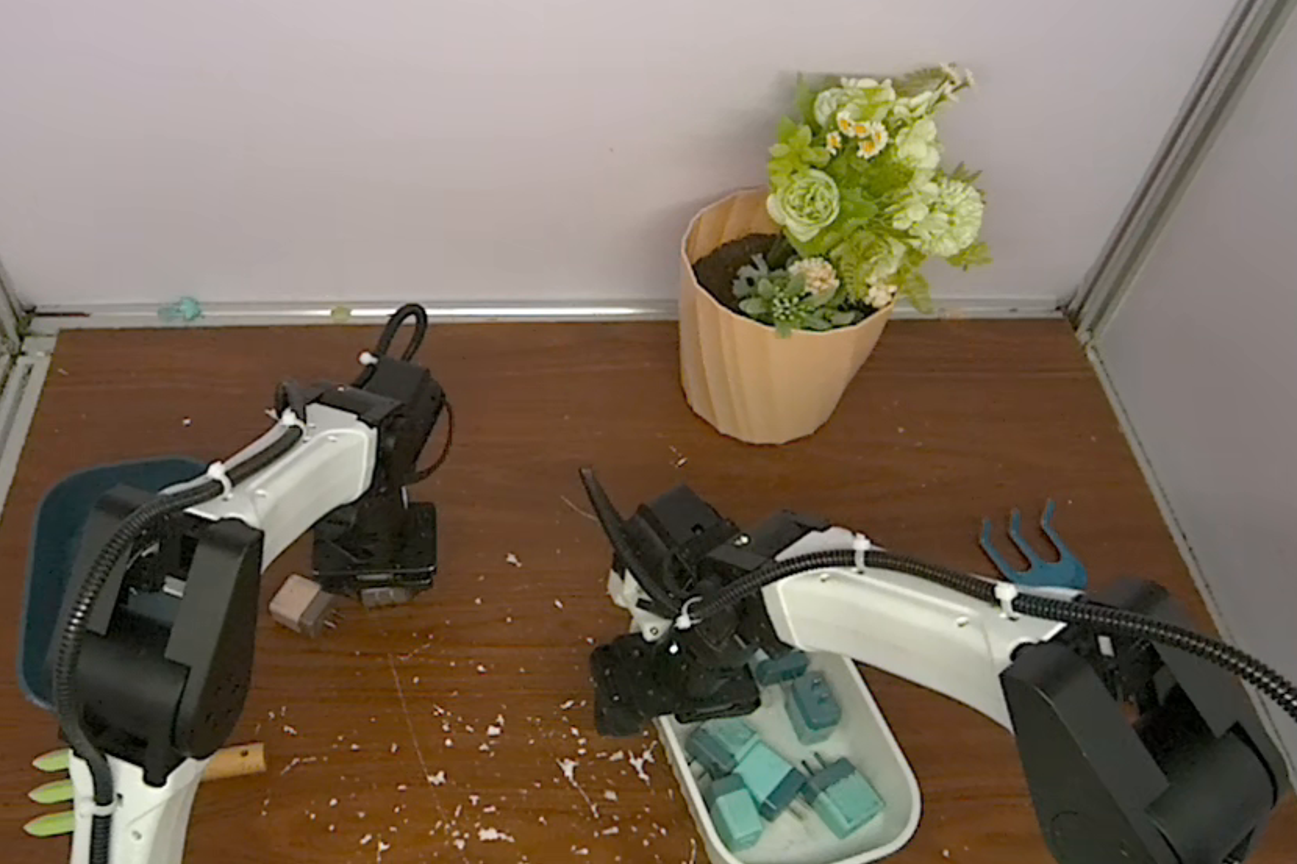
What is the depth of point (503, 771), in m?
0.905
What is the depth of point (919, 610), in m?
0.582
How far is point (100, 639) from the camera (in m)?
0.591
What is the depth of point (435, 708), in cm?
94.5
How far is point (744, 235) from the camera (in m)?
1.117
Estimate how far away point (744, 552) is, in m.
0.693
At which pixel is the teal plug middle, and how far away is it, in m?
(768, 780), 0.870 m
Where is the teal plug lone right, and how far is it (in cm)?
(813, 708), 89.1 cm
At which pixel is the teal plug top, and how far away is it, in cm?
(736, 816), 84.2 cm
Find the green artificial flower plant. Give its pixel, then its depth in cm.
(863, 189), 94.3 cm
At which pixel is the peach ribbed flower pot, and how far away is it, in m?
(747, 377), 1.034 m
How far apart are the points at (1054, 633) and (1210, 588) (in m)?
0.696
